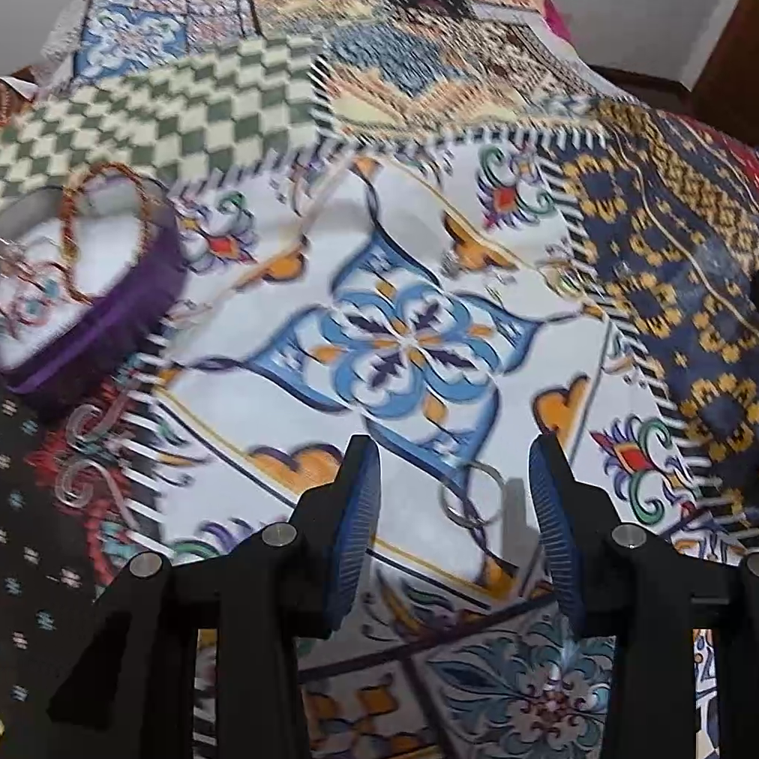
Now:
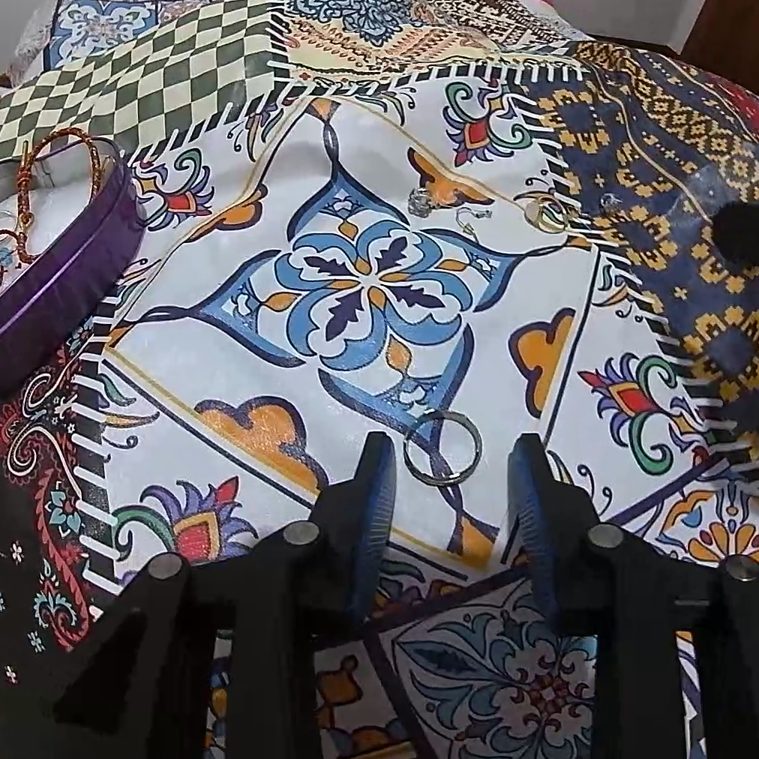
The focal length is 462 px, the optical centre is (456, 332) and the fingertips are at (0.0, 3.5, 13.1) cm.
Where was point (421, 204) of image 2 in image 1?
[451, 266]
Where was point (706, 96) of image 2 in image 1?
[717, 164]
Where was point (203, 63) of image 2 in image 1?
[246, 105]
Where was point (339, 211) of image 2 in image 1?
[377, 269]
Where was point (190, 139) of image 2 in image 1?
[233, 182]
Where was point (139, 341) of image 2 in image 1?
[191, 386]
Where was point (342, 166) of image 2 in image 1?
[381, 226]
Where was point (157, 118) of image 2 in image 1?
[199, 157]
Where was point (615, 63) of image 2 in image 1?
[635, 126]
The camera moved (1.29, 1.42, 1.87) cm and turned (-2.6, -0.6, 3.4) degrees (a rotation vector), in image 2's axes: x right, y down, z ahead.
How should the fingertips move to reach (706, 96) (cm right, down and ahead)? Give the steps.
Same point in image 1: (717, 164)
Lens distortion: too large to triangulate
Depth: about 22.6 cm
Right of the camera: about 15.3 cm
Down from the camera: about -14.5 cm
From the fingertips = (right, down, depth) - fingertips = (15.3, -14.5, 22.6) - (0.0, 3.5, 13.1) = (15.3, -18.0, 9.5) cm
Between the fingers? no
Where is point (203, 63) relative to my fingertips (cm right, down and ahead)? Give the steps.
Same point in image 1: (246, 105)
Lens distortion: too large to triangulate
Depth: about 17.3 cm
Right of the camera: about -12.4 cm
Down from the camera: about -13.2 cm
From the fingertips = (right, down, depth) - fingertips = (-12.4, -13.2, 17.3) - (0.0, 3.5, 13.1) = (-12.4, -16.7, 4.2) cm
Between the fingers? no
